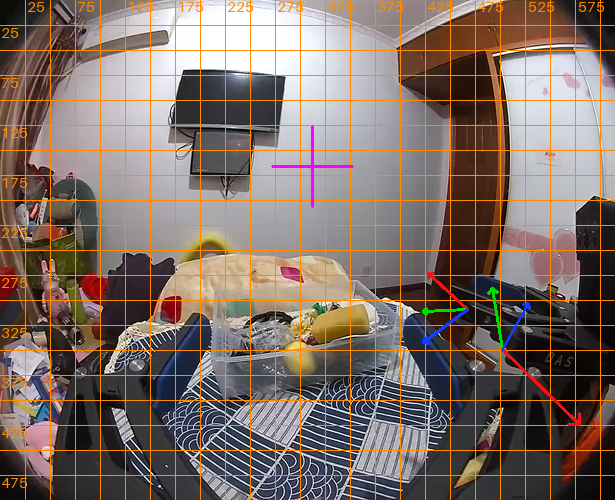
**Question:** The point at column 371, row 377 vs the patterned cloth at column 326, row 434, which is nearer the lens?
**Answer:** The patterned cloth at column 326, row 434.

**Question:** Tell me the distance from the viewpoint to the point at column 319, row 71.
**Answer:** 1.43 m.

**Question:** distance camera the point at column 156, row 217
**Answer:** 1.34 m.

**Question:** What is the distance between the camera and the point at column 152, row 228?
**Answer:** 1.35 m.

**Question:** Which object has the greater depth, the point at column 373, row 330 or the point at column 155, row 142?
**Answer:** The point at column 155, row 142.

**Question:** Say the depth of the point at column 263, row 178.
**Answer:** 1.53 m.

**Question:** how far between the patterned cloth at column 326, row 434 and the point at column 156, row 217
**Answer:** 1.60 m.

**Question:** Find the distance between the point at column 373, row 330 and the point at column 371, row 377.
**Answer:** 0.07 m.

